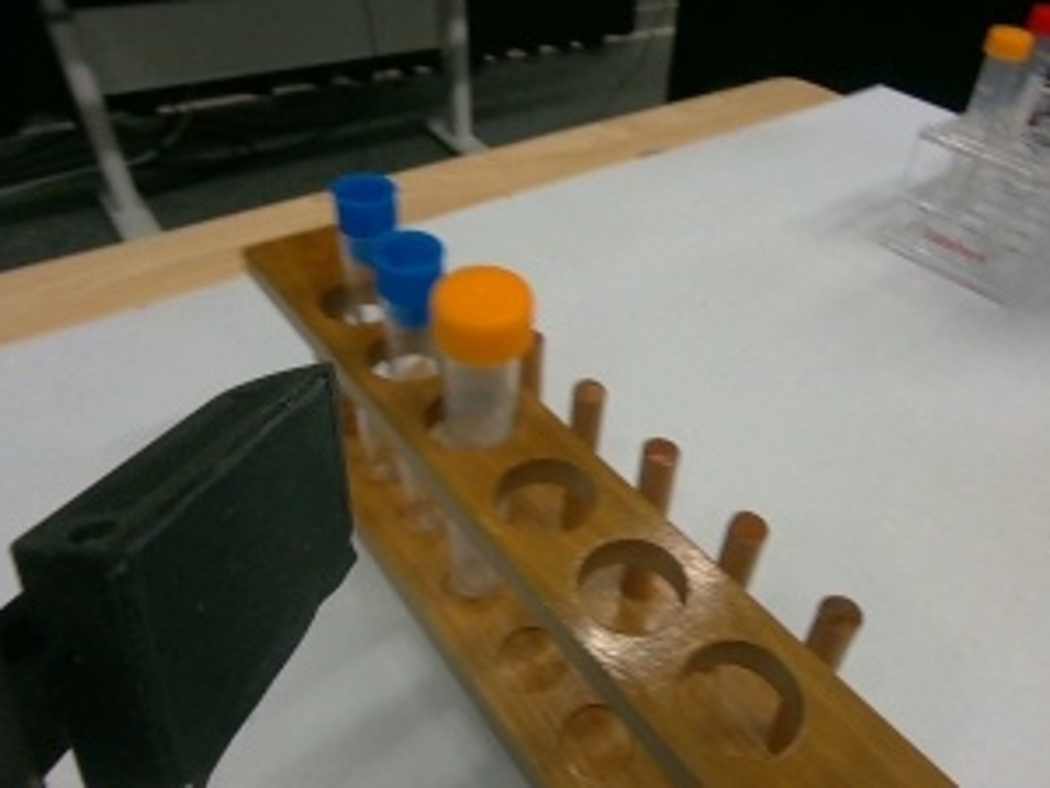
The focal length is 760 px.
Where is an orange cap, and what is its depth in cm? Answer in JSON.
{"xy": [481, 295], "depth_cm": 15.5}
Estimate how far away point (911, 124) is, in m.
0.616
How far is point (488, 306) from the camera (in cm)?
15.4
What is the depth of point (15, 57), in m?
1.658
